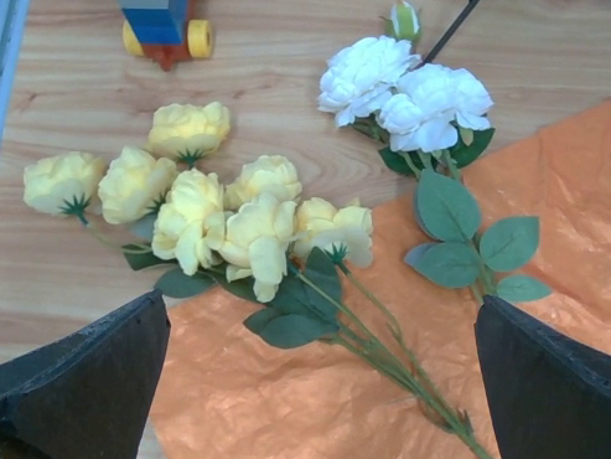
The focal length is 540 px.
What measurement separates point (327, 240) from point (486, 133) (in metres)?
0.135

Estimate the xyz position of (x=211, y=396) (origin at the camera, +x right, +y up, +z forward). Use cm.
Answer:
(-6.1, -10.9, 35.0)

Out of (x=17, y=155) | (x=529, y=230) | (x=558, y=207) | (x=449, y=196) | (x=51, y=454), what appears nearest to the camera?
(x=51, y=454)

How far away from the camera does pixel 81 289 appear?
378 millimetres

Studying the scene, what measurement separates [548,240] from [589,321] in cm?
6.1

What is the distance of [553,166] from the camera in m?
0.386

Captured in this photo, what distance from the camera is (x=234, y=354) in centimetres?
35.8

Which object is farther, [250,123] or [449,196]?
[250,123]

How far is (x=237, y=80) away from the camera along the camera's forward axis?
418mm

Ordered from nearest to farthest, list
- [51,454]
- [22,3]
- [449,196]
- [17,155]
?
[51,454]
[449,196]
[17,155]
[22,3]

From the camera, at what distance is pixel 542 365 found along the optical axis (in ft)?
0.337

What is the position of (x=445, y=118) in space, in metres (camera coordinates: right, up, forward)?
(0.092, 0.073, 0.351)

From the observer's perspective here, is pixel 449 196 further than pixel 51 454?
Yes

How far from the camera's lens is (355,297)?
1.190 feet

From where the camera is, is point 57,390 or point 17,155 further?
point 17,155

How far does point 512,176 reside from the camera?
1.263 ft

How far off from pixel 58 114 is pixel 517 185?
1.141 feet

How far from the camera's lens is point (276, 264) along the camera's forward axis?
31.6cm

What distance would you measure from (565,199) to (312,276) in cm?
19.4

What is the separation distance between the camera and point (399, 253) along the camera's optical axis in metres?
0.371

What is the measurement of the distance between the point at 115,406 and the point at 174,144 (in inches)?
11.01

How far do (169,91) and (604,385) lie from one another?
1.279 ft

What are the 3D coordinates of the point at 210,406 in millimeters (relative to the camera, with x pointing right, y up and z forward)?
(-62, -115, 348)
